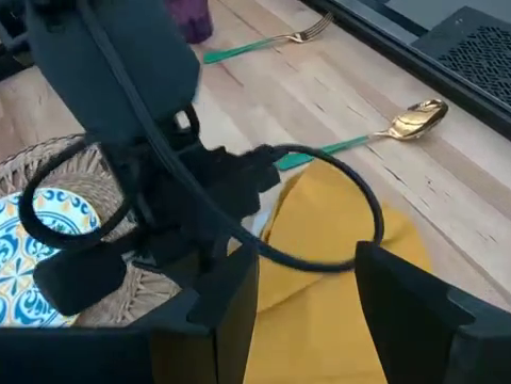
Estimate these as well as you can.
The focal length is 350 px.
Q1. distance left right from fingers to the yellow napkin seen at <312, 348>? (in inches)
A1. right: 0.9 inches

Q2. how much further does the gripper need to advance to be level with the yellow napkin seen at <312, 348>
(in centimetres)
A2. 13.1 centimetres

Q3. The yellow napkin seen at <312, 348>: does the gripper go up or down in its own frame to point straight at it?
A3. down

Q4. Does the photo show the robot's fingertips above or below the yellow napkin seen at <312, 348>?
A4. above

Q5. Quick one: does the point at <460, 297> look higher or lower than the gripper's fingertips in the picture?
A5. lower

